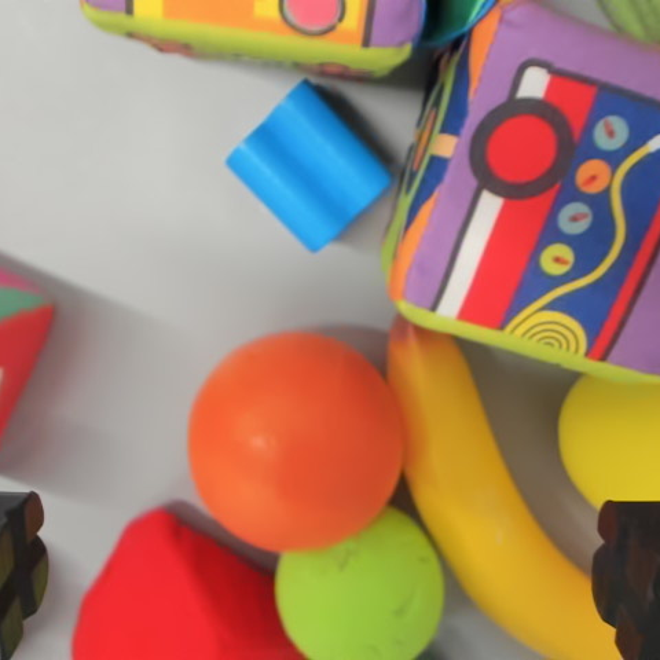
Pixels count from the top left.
Filling the blank in 'the orange ball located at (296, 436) is to the ___ of the yellow banana', which word makes it true, left or right? left
As a shutter curtain closes across the frame starting from the left, which is hidden last, the orange ball or the yellow banana? the yellow banana
